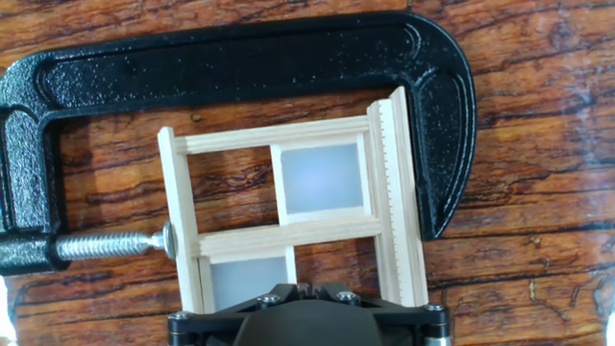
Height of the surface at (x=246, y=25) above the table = 0.6 in
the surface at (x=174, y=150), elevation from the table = 0.8 in
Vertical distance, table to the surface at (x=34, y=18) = 0.0 in
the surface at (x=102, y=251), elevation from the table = 0.8 in
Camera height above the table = 11.0 in
